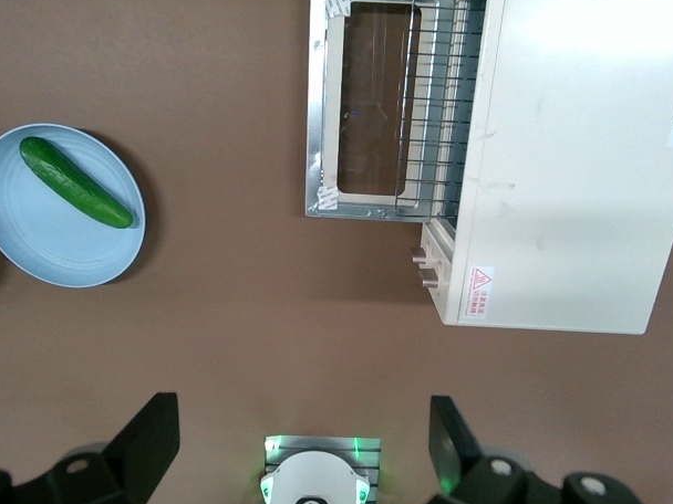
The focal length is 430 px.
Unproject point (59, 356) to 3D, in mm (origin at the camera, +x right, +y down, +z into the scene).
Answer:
(-439, 166, 674)

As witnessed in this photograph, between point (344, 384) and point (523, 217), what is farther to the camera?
point (344, 384)

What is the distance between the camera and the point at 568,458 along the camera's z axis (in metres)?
0.728

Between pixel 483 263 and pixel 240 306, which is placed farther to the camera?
pixel 240 306

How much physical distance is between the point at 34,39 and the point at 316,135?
0.368 m

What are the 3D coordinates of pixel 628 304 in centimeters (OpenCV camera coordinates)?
(27.9, 5.0, 40.3)

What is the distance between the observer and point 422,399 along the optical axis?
0.692 metres

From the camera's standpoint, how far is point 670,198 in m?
0.368

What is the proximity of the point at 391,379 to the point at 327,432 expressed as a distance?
0.148 meters

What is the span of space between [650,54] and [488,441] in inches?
24.25

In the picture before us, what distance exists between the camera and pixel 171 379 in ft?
2.249

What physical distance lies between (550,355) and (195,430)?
1.943ft

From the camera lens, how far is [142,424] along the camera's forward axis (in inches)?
4.49

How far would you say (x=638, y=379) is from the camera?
2.214 feet

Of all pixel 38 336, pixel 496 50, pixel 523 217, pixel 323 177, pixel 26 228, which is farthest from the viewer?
pixel 38 336

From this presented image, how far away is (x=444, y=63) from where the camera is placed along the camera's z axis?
1.622ft

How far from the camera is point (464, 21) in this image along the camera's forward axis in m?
0.474

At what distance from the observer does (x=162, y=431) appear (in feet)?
0.410

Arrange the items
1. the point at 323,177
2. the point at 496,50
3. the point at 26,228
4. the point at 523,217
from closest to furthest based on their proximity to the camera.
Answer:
the point at 496,50
the point at 523,217
the point at 323,177
the point at 26,228

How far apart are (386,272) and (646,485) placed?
62.4 cm

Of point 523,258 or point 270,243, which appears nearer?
point 523,258

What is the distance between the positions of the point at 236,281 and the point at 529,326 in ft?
1.309

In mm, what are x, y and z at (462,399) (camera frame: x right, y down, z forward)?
(204, 240, 691)
